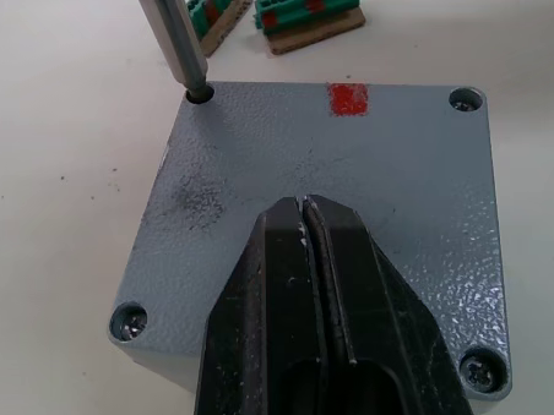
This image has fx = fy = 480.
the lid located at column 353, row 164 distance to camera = 4.4 inches
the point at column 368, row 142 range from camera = 4.5 inches
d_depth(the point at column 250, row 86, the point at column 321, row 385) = 2.5 inches
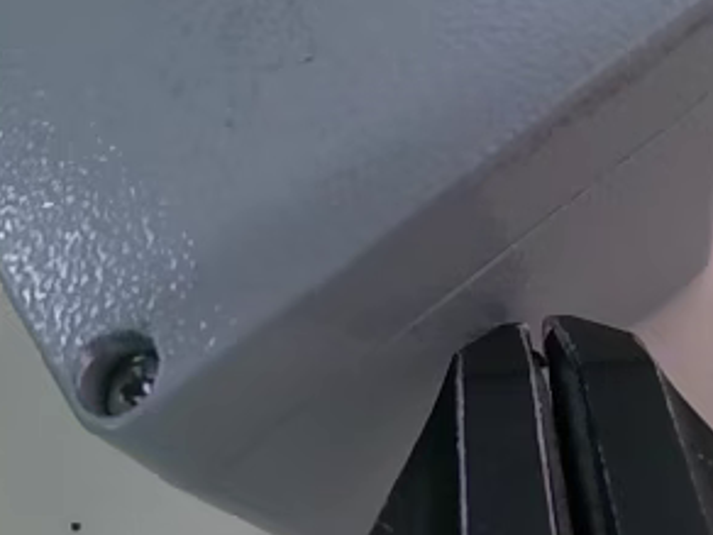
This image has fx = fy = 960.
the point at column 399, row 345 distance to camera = 3.5 inches
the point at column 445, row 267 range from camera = 3.3 inches
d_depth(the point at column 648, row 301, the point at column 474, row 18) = 1.4 inches
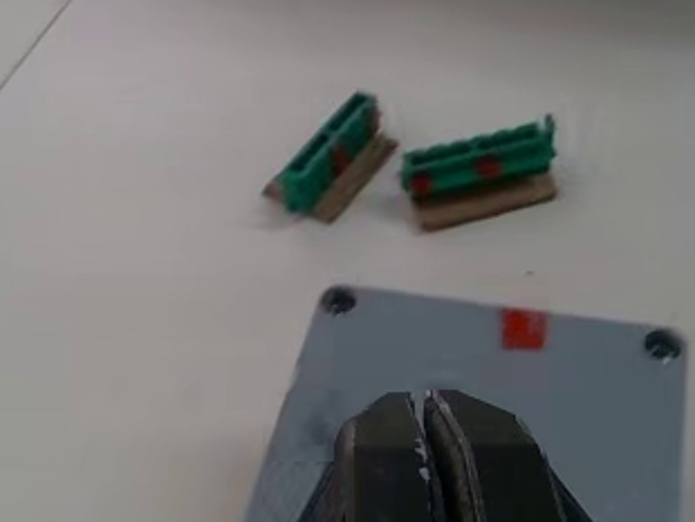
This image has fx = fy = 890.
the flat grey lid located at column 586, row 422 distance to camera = 6.4 inches
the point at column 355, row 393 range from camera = 6.7 inches
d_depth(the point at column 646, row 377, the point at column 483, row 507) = 3.9 inches
